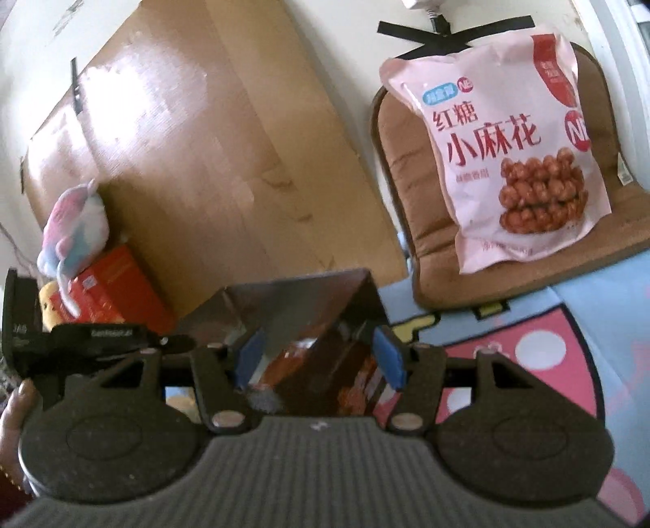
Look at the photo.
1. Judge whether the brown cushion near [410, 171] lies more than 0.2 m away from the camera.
Yes
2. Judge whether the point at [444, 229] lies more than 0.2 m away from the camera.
Yes
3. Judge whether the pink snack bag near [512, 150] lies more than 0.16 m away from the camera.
Yes
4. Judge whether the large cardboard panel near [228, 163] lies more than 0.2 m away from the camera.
Yes
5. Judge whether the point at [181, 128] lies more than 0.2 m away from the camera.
Yes
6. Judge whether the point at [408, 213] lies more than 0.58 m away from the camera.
No
